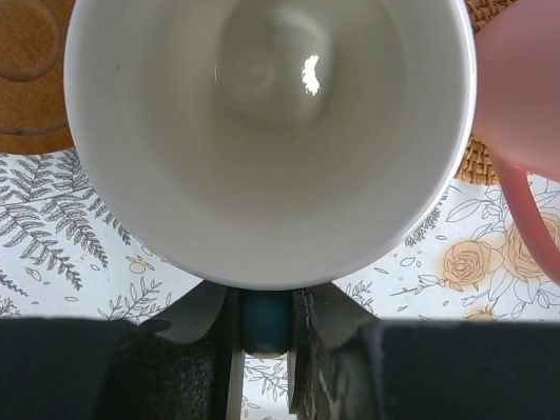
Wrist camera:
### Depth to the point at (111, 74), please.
85 millimeters

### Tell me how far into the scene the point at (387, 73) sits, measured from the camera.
110 millimeters

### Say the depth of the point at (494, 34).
156 millimeters

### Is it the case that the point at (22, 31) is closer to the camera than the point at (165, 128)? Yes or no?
No

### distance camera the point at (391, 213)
93 millimeters

